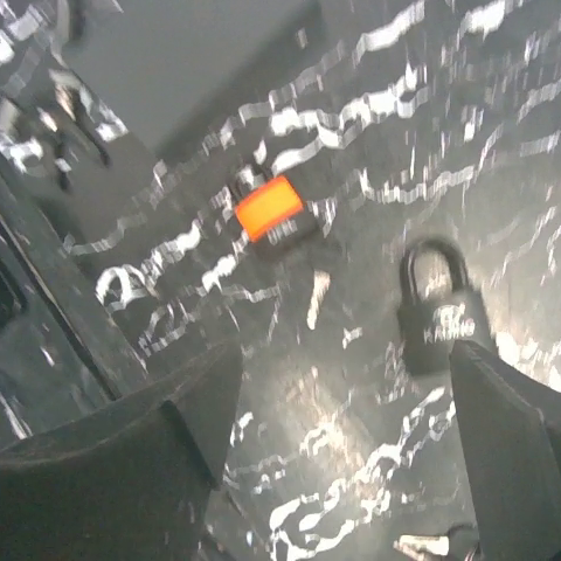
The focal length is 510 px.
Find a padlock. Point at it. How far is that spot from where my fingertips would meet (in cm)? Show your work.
Where the fingertips would meet: pixel (346, 350), depth ≈ 14.9 cm
Padlock: pixel (277, 221), depth ≈ 33.3 cm
Ahead = object depth - fingertip depth = 33.3 - 14.9 = 18.4 cm
Right of the fingertips ≈ -4.7 cm
Down from the fingertips ≈ -6.1 cm
Total distance = sqrt(ahead^2 + right^2 + down^2) = sqrt(18.4^2 + (-4.7)^2 + (-6.1)^2) = 19.9 cm
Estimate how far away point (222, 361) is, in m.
0.133
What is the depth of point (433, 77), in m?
0.357
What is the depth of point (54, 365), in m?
0.368
